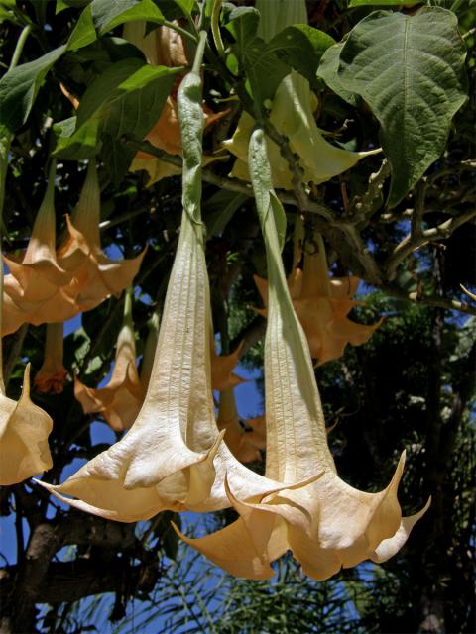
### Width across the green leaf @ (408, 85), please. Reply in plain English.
It's about 0.081 m across.

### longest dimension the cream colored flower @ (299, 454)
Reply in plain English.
Roughly 0.271 m at its longest.

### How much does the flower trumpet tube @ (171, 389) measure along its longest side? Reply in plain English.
Roughly 0.302 m.

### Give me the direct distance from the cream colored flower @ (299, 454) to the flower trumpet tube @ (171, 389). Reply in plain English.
Looks like 0.091 m.

